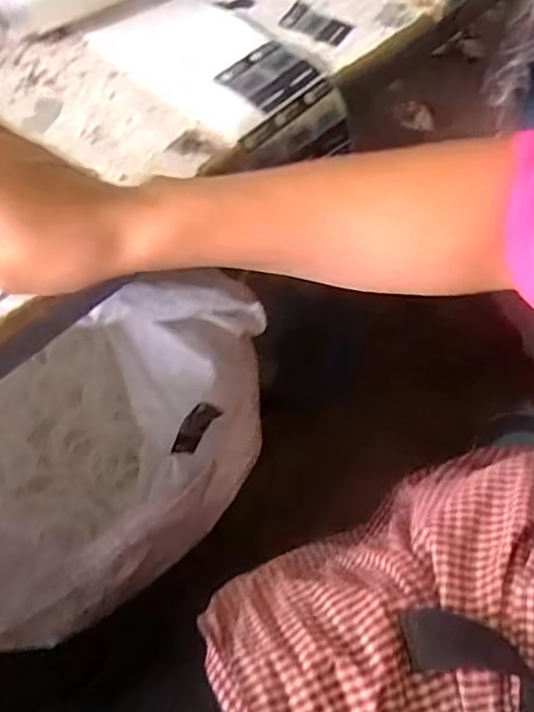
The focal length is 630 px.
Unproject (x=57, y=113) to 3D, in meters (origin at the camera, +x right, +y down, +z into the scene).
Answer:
(-0.153, -0.178, 0.467)

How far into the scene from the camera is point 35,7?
0.472 m

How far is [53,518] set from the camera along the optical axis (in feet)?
2.149

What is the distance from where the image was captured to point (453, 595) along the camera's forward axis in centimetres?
37.3

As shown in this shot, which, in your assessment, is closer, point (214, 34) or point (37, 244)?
point (37, 244)

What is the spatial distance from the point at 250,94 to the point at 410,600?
36.7 cm

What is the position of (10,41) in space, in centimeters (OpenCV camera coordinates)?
(-19.7, -24.2, 49.1)

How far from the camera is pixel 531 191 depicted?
0.292 m

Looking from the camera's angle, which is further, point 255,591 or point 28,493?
point 28,493

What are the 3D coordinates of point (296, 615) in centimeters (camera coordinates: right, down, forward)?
(1.8, 15.9, 38.6)

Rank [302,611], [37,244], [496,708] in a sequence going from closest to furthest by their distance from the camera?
[37,244] → [496,708] → [302,611]

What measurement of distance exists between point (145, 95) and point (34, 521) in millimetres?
428

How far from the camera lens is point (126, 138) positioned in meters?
0.449

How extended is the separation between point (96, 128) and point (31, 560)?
1.126 ft

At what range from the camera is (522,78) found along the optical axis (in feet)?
1.946

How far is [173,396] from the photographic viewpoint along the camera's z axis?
0.619 metres

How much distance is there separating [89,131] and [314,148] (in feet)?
0.547

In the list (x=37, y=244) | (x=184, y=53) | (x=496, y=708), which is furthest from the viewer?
(x=184, y=53)

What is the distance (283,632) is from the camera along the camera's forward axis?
0.377 meters

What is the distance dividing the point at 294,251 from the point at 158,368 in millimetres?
317

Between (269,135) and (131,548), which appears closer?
(269,135)

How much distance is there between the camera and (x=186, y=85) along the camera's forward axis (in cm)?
47.1

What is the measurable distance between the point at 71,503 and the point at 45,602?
6.70 inches
